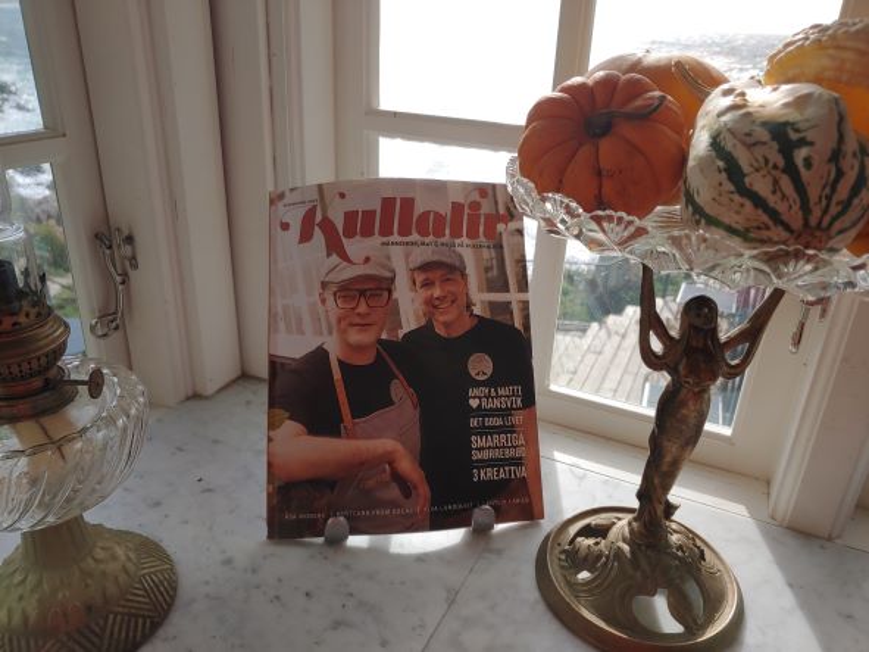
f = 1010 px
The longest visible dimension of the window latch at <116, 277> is 10.5 cm.
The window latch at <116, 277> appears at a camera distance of 97.2 cm.
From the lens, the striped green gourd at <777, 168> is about 57.3 cm away.
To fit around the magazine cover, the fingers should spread 21.6 cm.
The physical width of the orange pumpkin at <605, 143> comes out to 10.3 cm.
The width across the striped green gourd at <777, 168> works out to 10.7 cm.
